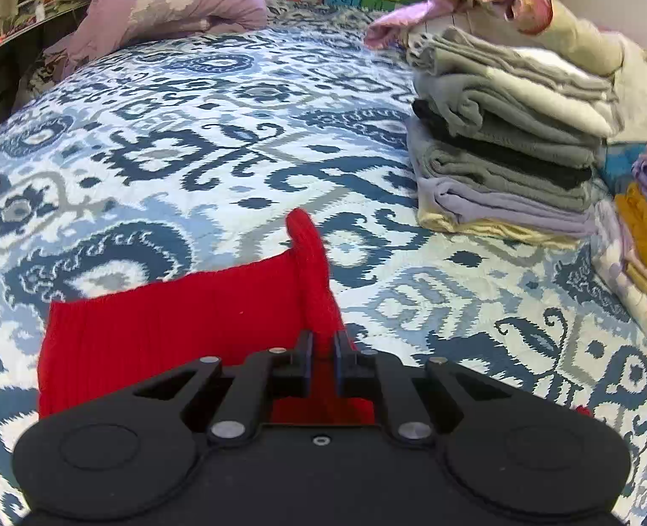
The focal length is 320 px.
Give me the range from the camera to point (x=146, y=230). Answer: 10.1 in.
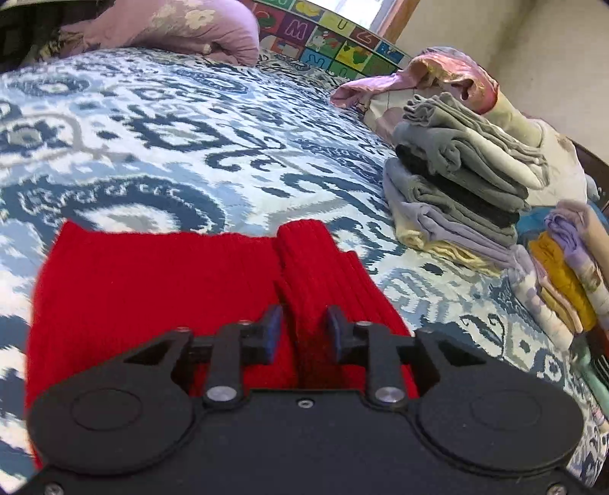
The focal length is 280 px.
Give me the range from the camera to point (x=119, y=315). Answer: 4.6 in.
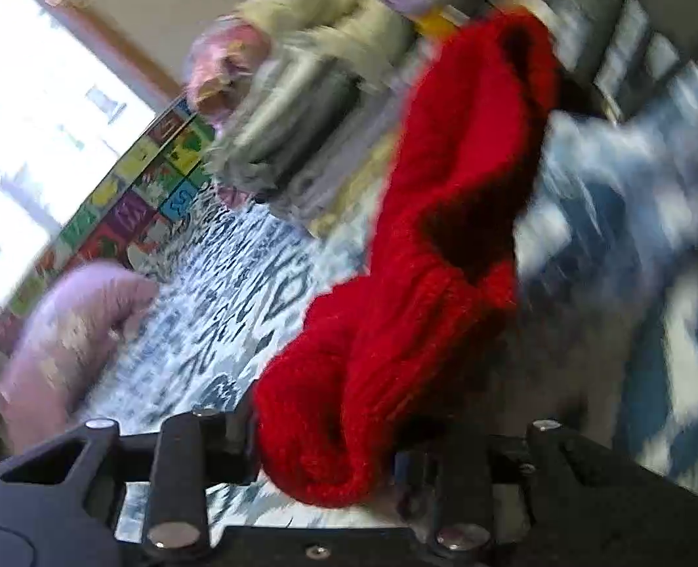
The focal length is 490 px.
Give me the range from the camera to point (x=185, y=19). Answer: 68.9 in.
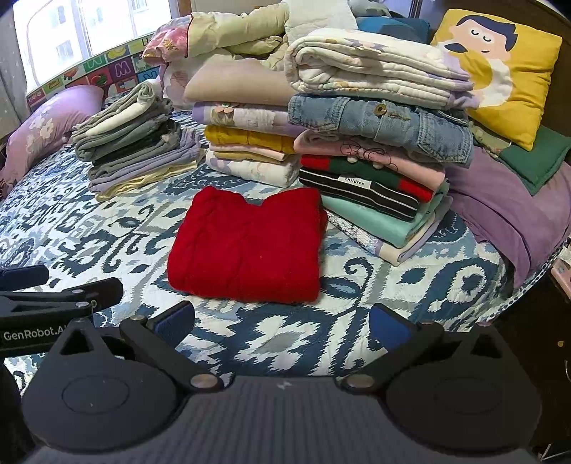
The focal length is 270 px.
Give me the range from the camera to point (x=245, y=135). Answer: 16.9 in.
